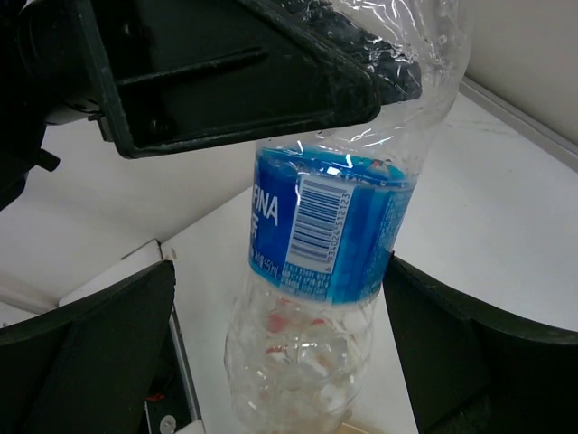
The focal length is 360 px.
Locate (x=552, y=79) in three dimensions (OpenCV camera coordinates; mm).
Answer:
(410, -220, 553)

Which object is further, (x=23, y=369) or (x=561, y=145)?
(x=561, y=145)

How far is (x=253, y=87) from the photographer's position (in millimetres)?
108

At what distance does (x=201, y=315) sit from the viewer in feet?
2.153

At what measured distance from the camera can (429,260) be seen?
0.554 metres

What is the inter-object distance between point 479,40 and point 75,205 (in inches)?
32.03

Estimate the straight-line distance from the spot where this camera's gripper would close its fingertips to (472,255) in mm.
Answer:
477

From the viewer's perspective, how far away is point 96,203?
68.1cm

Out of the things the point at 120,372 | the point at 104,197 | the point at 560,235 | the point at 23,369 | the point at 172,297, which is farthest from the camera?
the point at 104,197

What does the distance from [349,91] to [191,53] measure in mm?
52

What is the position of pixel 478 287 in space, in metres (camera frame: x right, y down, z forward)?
(0.269, 0.098, 0.509)

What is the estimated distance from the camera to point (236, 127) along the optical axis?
0.113 m

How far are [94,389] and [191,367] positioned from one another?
576mm

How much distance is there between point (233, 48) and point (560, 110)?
66.3cm

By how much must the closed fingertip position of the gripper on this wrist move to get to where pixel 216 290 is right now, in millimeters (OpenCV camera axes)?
(-136, 115, 525)

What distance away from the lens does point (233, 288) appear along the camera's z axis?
0.662m

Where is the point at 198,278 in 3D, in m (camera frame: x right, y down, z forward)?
(-0.183, 0.117, 0.704)

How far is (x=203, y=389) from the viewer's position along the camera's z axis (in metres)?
0.581

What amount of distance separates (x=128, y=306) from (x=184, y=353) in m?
0.579

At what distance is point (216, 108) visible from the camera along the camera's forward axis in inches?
4.49

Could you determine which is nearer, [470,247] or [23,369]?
[23,369]

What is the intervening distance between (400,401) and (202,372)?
32.1 centimetres

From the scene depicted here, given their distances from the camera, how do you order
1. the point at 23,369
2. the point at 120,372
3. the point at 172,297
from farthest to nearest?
1. the point at 172,297
2. the point at 120,372
3. the point at 23,369

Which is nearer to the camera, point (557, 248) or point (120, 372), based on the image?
point (120, 372)

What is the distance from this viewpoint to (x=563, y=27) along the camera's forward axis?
0.493m

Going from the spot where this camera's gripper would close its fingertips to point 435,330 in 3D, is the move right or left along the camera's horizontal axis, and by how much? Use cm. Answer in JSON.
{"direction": "right", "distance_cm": 4.3}

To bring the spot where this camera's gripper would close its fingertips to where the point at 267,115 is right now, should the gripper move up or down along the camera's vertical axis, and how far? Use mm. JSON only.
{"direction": "up", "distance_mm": 51}
